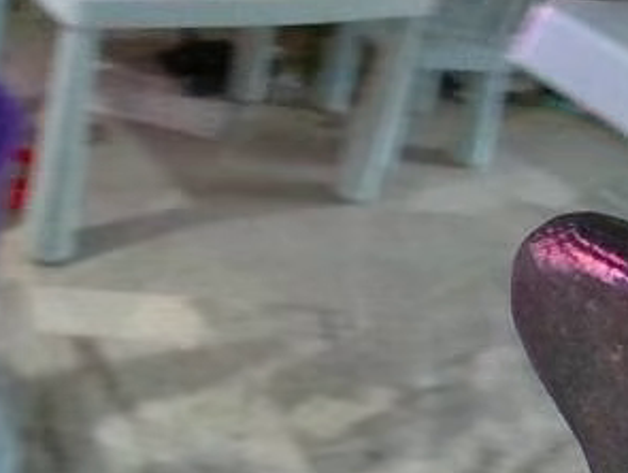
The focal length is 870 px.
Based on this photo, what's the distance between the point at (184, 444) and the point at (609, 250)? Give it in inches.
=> 43
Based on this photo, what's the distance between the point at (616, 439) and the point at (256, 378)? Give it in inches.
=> 47
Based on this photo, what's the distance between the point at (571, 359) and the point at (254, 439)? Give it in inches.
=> 44
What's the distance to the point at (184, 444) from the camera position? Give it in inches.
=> 44
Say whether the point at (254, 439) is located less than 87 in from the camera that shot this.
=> Yes
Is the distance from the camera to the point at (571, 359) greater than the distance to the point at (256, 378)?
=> No
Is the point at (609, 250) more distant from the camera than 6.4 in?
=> No
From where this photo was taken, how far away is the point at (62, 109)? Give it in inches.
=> 47
